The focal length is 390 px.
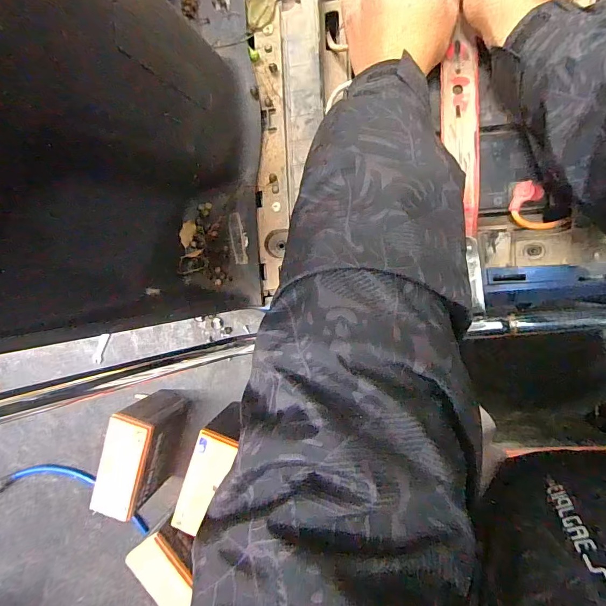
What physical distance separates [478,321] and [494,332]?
0.020 meters

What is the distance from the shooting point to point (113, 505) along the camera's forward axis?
0.662 m

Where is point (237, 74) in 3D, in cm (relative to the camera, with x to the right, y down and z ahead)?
(-6.9, -24.0, 40.6)

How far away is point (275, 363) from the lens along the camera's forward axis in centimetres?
19.3

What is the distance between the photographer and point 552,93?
269mm

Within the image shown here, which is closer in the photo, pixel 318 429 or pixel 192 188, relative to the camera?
pixel 318 429

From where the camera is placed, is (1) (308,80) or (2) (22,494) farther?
(2) (22,494)

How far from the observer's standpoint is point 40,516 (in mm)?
858

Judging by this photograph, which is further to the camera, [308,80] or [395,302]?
[308,80]

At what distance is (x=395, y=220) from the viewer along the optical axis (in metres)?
0.222

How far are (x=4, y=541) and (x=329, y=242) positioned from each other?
111.2cm

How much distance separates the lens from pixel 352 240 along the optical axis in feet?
0.697

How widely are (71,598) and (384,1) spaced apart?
1.214 metres

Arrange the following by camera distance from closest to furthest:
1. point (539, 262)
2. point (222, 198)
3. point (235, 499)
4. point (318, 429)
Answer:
point (318, 429), point (235, 499), point (539, 262), point (222, 198)

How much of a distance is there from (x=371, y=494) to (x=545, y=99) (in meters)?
0.289

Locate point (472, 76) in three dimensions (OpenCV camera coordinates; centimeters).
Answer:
(16.3, -21.7, 37.1)

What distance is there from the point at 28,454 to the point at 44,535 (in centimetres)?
18.9

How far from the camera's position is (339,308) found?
0.196m

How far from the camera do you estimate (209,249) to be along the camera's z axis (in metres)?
0.428

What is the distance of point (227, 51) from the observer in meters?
0.409

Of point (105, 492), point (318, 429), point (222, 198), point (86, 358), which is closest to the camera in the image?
point (318, 429)

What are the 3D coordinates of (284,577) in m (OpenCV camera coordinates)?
(-0.007, 0.104, 0.146)

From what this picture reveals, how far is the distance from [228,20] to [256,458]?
44.0cm
